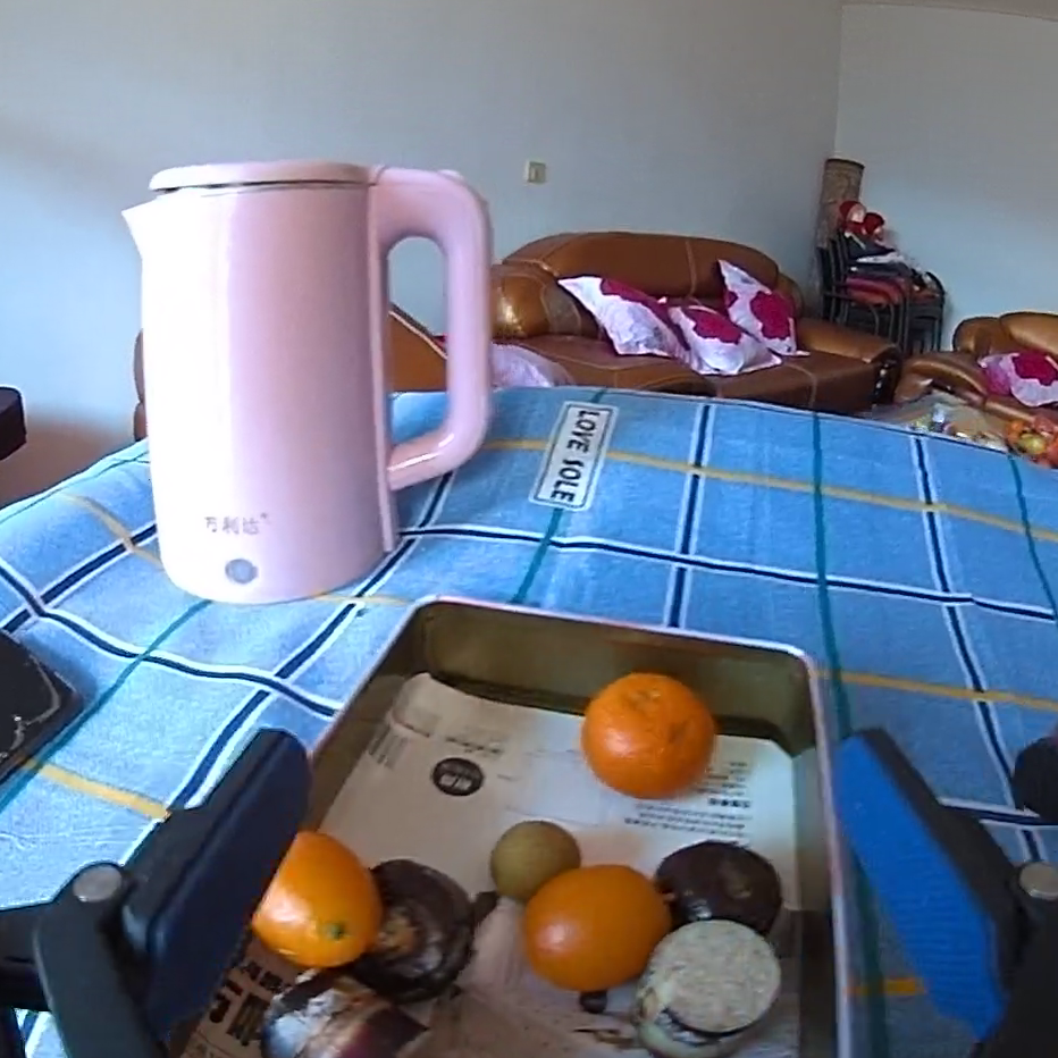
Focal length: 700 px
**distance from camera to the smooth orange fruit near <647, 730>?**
22.2 centimetres

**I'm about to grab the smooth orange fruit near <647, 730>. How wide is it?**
4.5 centimetres

